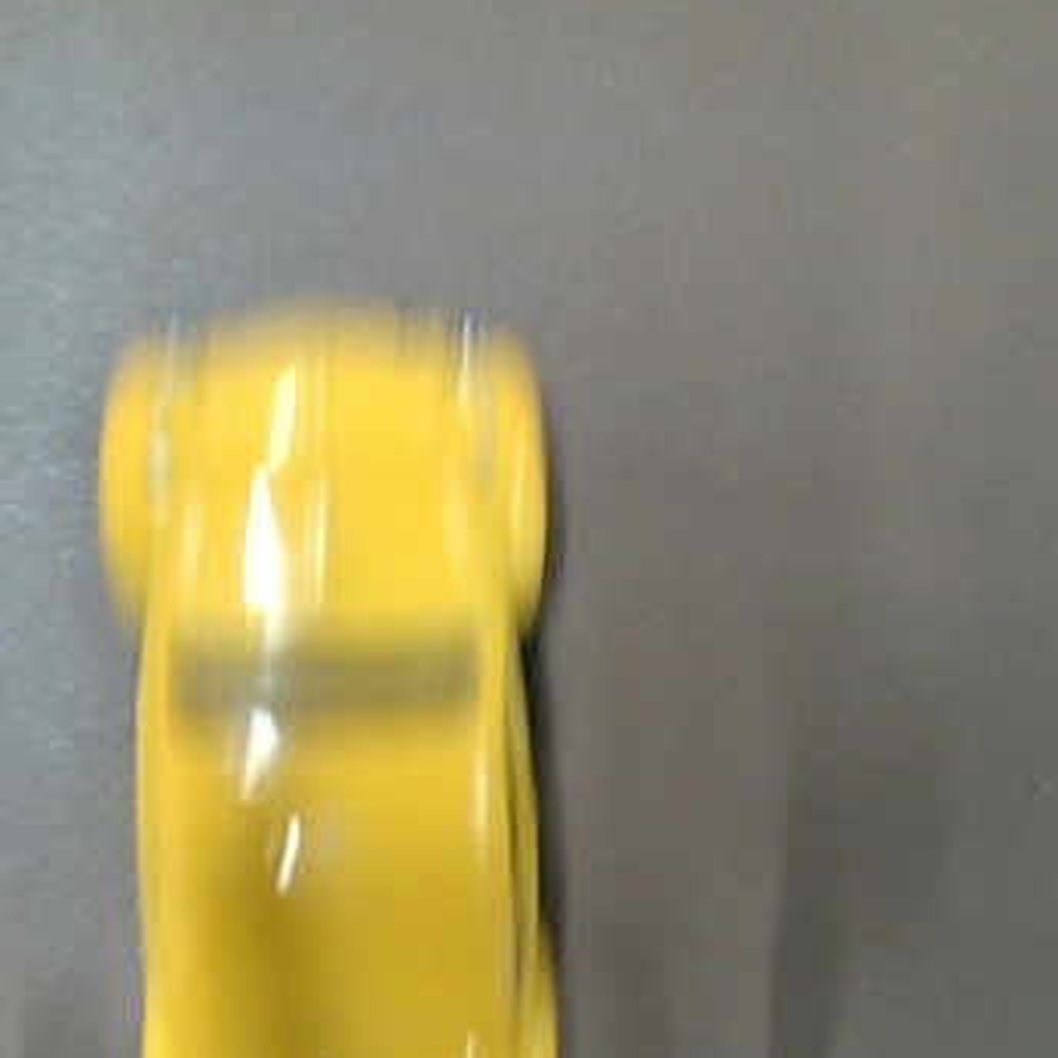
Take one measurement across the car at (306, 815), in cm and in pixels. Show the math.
Physical size ≈ 4.2 cm
Opposite edges: (136, 819), (535, 811)
Size in the image = √((535 − 136)² + (819 − 811)²) = 399 px
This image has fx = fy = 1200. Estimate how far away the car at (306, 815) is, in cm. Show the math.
Distance from the camera = focal length × physical size / size in the image = 1200 × 4.2 / 399 = 12.6 cm
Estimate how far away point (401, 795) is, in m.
0.122
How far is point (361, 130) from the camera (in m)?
0.139
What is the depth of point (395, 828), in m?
0.122
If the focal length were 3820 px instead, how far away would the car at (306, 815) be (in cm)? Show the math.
Distance from the camera = focal length × physical size / size in the image = 3820 × 4.2 / 399 = 40.2 cm
